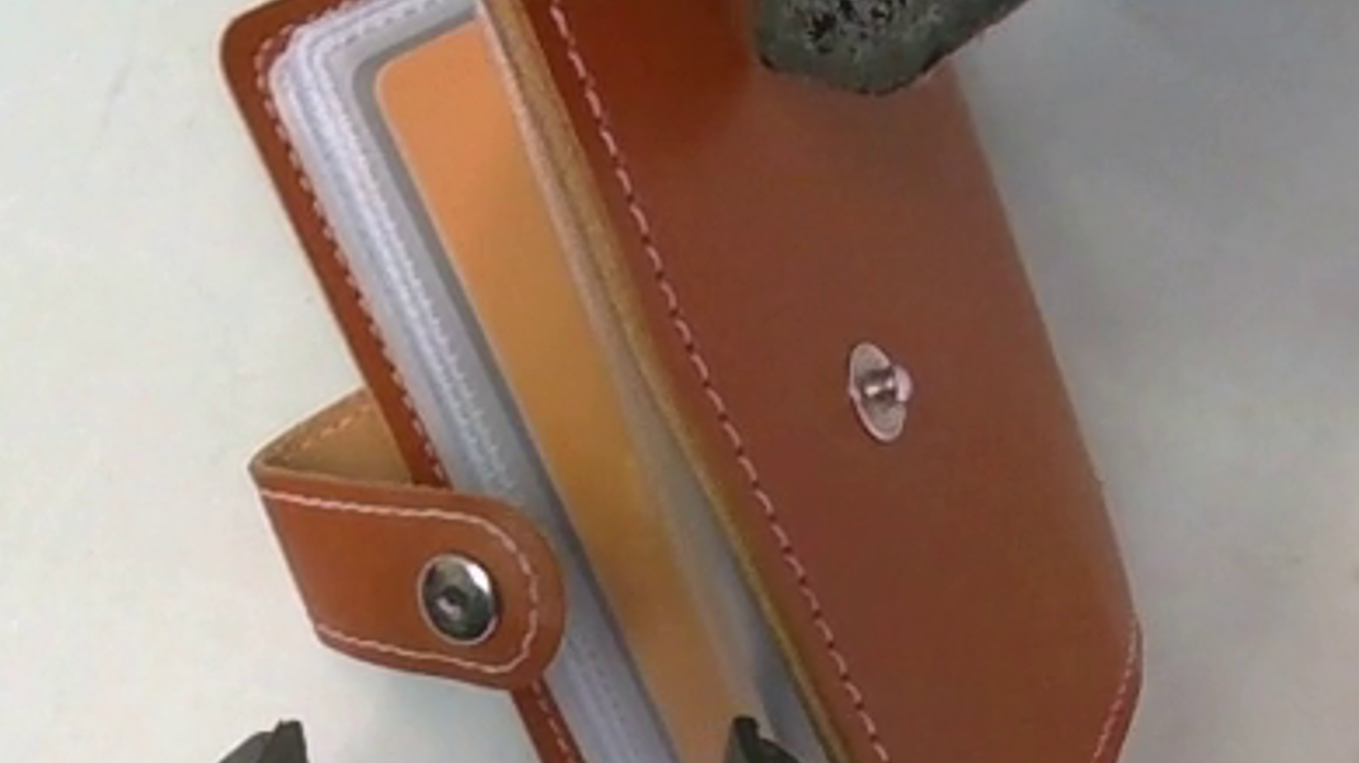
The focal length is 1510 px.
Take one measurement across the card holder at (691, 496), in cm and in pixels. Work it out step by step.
Actual size ≈ 8.2 cm
Edge pixels: (285, 545), (1029, 289)
Apparent size = √((1029 − 285)² + (545 − 289)²) = 787 px
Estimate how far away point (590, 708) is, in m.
0.16
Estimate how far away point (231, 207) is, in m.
0.17
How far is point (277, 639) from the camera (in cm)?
18.2
